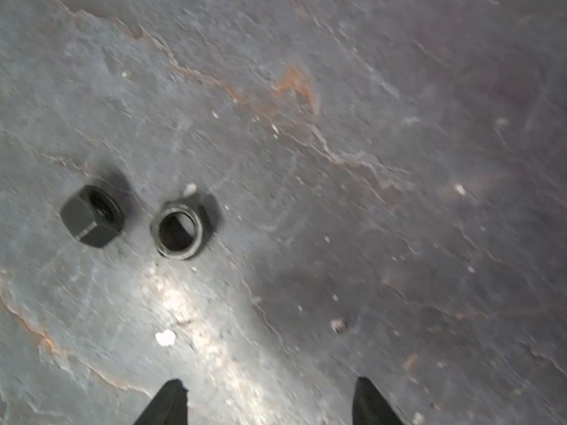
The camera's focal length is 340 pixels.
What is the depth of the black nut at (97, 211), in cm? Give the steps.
Actual size ≈ 2.1 cm
Endpoints: (72, 234), (113, 199)
Apparent size = √((113 - 72)² + (234 - 199)²) = 54 px
Distance from the camera = focal length · actual size / apparent size = 340 · 2.1 / 54 = 13.2 cm
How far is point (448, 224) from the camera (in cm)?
13.1
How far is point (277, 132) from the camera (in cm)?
13.6
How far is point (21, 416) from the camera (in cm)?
15.2
